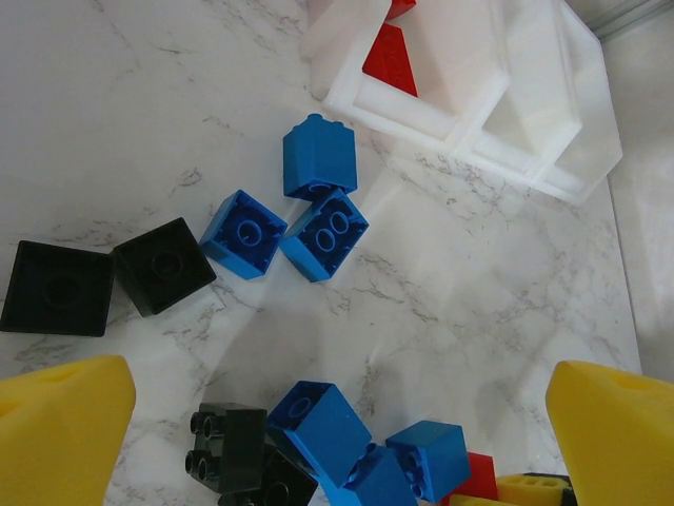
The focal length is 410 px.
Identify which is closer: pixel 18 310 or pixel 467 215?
pixel 18 310

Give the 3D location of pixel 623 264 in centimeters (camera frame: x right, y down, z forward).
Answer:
(45.0, 2.0, 63.6)

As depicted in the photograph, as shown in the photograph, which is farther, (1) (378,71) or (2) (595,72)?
(2) (595,72)

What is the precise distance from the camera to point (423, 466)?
0.235 metres

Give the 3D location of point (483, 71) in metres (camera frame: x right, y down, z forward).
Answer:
(0.105, -0.127, 0.290)

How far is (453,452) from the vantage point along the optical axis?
250 mm

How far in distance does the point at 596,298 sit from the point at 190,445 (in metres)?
0.517

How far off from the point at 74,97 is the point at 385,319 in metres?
0.214

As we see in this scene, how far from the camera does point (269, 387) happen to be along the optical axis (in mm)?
217

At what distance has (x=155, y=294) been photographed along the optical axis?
0.556 feet

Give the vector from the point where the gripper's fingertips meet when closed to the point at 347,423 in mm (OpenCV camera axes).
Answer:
(5, 56, 109)

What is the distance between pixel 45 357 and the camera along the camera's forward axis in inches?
6.30

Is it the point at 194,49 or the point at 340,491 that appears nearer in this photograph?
the point at 340,491

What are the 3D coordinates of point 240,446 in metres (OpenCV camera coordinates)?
(-0.039, 0.081, 0.169)

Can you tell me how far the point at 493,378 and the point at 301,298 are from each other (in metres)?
0.200

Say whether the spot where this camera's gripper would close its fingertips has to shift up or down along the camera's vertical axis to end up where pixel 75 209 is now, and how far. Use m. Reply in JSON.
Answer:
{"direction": "up", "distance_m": 0.048}

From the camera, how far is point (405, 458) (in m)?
0.240

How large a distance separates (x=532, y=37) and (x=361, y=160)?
0.793 feet

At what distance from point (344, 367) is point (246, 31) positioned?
0.705ft

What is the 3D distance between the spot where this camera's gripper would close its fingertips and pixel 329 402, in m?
0.114

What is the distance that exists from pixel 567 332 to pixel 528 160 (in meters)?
0.205

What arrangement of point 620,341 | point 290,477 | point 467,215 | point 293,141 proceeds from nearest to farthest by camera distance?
1. point 290,477
2. point 293,141
3. point 467,215
4. point 620,341

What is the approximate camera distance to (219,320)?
0.207m

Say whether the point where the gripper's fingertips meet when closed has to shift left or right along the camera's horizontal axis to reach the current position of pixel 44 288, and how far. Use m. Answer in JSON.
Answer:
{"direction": "left", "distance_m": 0.105}

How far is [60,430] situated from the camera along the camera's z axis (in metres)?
0.070

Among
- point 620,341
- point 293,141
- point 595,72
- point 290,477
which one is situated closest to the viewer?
point 290,477

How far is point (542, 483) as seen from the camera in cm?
25.9
